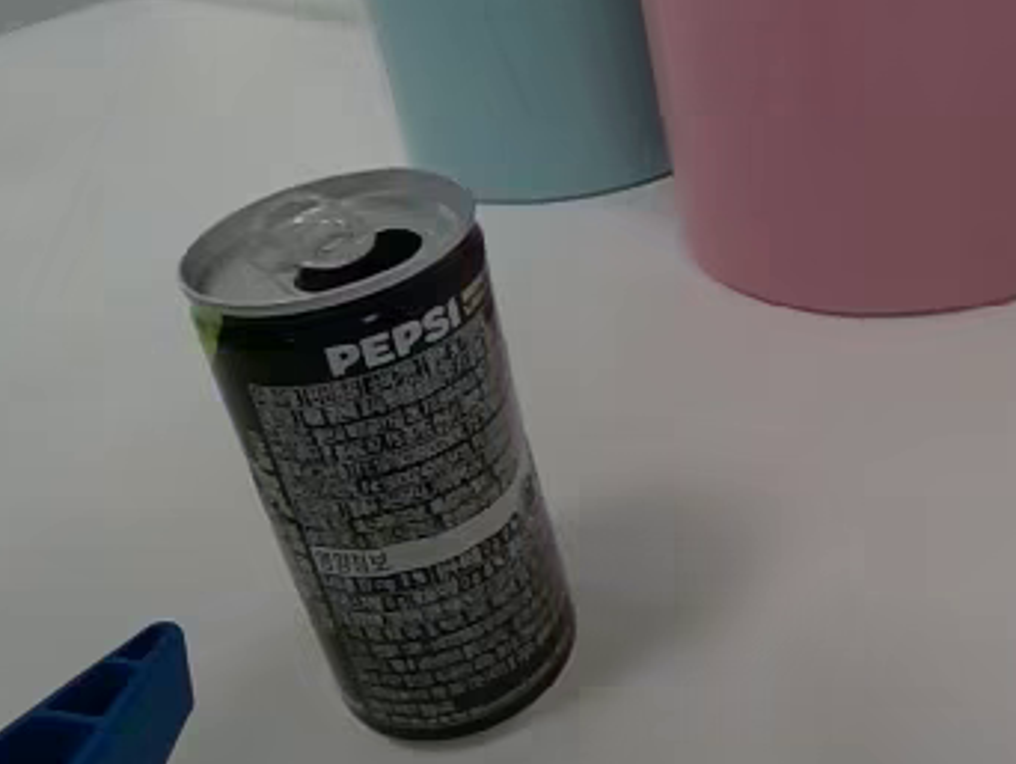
Measured across, the can at (390, 471) comes to 4.9 cm.
The distance between the camera and the can at (390, 471) comes out to 19.9 cm.
From one end to the other, the can at (390, 471) is roughly 11.2 cm.
